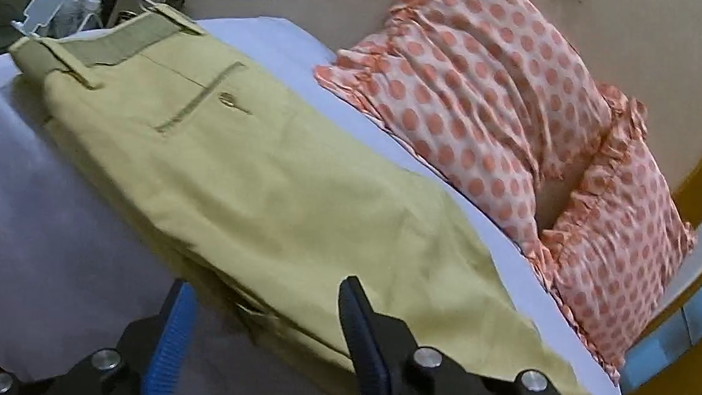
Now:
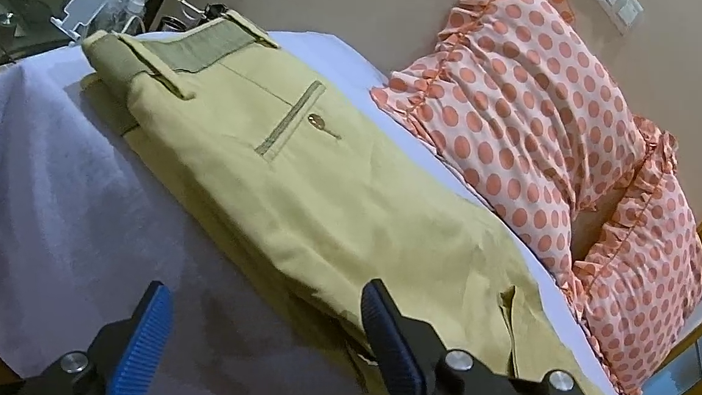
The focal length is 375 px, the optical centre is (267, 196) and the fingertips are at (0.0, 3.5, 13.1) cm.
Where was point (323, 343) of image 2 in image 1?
[218, 304]
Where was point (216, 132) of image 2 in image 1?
[117, 115]
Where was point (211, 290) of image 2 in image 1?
[118, 253]
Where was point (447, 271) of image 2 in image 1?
[364, 234]
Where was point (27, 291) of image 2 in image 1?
out of view
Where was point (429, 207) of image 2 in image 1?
[343, 173]
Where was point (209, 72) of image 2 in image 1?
[128, 63]
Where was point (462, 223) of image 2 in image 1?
[385, 188]
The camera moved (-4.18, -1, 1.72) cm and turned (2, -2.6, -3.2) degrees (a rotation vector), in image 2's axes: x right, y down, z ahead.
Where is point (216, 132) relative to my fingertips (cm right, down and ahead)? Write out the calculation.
Match in image 1: (117, 115)
Lens distortion: too large to triangulate
Depth by eye ≈ 15.6 cm
Right of the camera = (x − centre x) × depth / focal length = (216 − 267) × 15.6 / 375 = -2.1 cm
Down from the camera = (y − centre y) × depth / focal length = (132 − 196) × 15.6 / 375 = -2.7 cm
From the fingertips = (right, down, depth) − fingertips = (-2.1, -2.7, 15.6) − (0.0, 3.5, 13.1) = (-2.1, -6.2, 2.5) cm
Between the fingers? no
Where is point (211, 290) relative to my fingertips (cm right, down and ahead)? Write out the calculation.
Match in image 1: (118, 253)
Lens distortion: too large to triangulate
Depth by eye ≈ 14.6 cm
Right of the camera = (x − centre x) × depth / focal length = (211 − 267) × 14.6 / 375 = -2.2 cm
Down from the camera = (y − centre y) × depth / focal length = (290 − 196) × 14.6 / 375 = 3.7 cm
From the fingertips = (right, down, depth) − fingertips = (-2.2, 3.7, 14.6) − (0.0, 3.5, 13.1) = (-2.2, 0.2, 1.5) cm
Between the fingers? maybe
